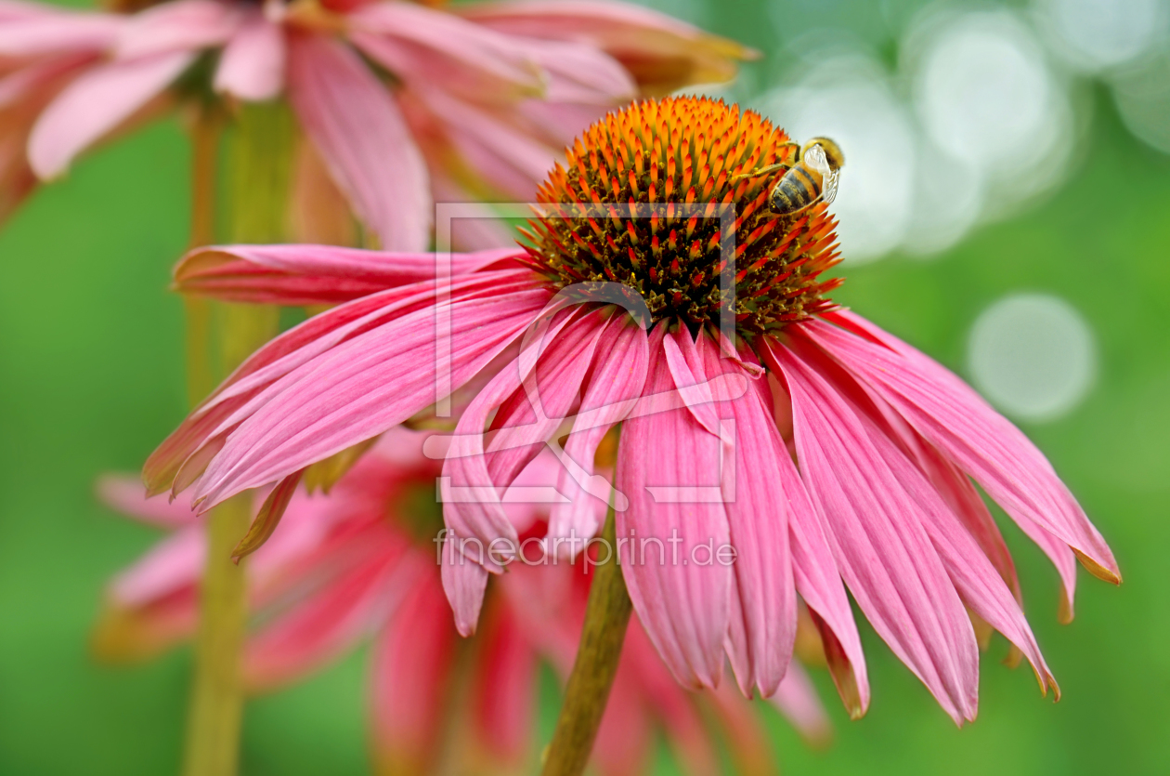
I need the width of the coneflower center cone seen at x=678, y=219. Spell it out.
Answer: Four centimetres.
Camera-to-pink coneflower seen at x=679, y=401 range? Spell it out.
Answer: Sixteen centimetres.
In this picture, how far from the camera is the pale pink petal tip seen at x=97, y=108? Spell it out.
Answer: Twenty centimetres.
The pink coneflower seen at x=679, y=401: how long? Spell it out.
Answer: Eleven centimetres.
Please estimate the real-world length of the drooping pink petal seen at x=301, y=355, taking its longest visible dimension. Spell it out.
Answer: Five centimetres.
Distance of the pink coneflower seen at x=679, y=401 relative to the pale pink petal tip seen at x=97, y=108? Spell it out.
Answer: Ten centimetres.
